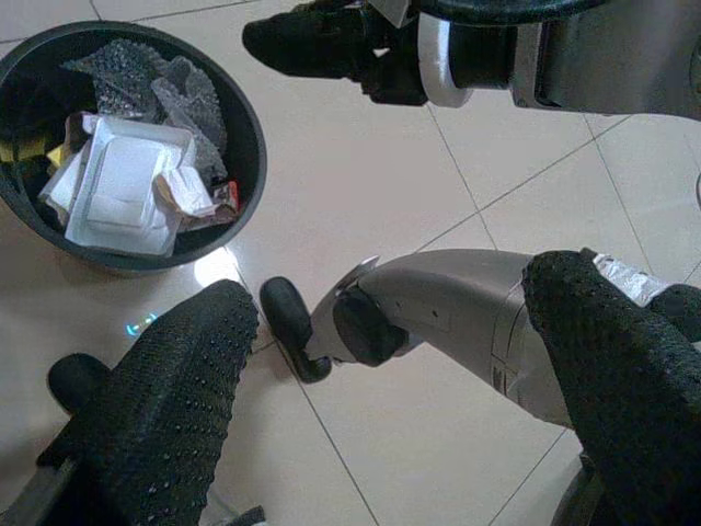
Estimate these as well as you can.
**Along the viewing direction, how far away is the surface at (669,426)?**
6.2 cm

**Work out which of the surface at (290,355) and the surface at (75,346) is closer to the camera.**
the surface at (75,346)

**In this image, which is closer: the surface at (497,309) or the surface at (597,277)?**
the surface at (597,277)

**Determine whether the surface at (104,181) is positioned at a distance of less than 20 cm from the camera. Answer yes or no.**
no

